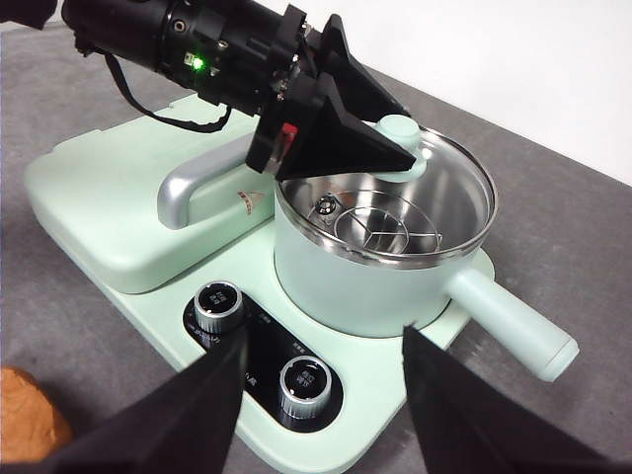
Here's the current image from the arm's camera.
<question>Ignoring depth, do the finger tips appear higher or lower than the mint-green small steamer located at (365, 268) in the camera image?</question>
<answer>lower</answer>
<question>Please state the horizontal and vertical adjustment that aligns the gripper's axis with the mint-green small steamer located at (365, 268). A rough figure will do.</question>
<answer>1in right; 2in down</answer>
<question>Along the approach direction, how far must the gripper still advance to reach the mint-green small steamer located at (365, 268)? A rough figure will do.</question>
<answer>6in</answer>
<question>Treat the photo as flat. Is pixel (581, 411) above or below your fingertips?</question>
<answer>below</answer>
